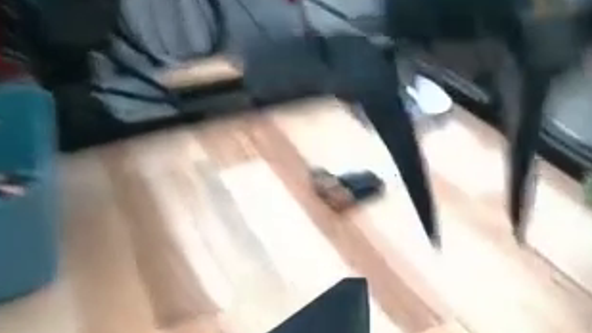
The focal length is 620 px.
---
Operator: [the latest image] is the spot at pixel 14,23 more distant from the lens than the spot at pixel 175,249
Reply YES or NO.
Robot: YES
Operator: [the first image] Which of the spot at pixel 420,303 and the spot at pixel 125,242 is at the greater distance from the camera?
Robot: The spot at pixel 125,242, by depth.
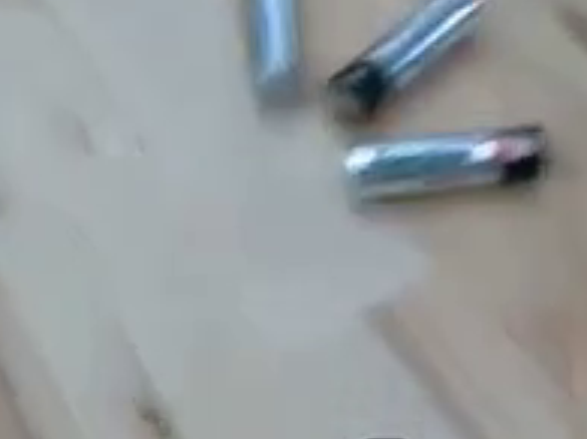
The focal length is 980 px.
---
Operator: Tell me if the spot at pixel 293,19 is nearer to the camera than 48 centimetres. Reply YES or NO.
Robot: YES
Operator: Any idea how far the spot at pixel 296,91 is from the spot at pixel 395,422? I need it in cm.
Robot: It comes to 9.9 centimetres.
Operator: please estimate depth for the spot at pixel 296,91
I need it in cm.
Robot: 26.8 centimetres from the camera.
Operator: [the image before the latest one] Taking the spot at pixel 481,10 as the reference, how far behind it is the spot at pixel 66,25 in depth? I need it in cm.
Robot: About 36.1 centimetres further away.
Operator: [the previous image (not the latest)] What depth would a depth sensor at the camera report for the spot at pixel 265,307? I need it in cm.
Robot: The spot at pixel 265,307 sits about 42.1 centimetres away.
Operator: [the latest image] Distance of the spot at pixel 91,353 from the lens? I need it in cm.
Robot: It's about 23.0 centimetres away.
